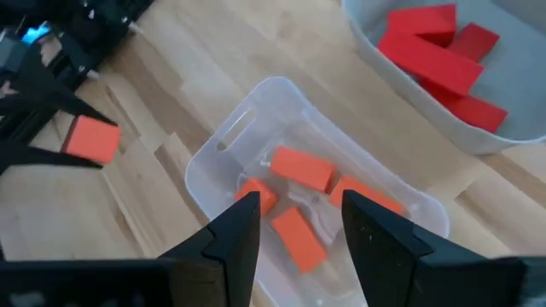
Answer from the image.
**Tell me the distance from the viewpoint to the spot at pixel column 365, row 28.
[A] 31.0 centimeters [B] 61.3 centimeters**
A

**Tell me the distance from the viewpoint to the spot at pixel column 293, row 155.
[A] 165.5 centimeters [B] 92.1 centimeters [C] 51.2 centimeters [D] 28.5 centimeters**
D

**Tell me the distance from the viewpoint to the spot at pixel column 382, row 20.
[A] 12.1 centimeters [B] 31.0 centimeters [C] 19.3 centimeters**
B

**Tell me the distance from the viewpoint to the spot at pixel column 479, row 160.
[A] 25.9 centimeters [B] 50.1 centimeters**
A

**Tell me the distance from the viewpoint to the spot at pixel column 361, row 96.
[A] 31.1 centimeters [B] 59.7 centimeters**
A

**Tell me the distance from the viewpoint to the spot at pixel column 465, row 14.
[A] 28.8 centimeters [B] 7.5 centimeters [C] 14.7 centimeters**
A

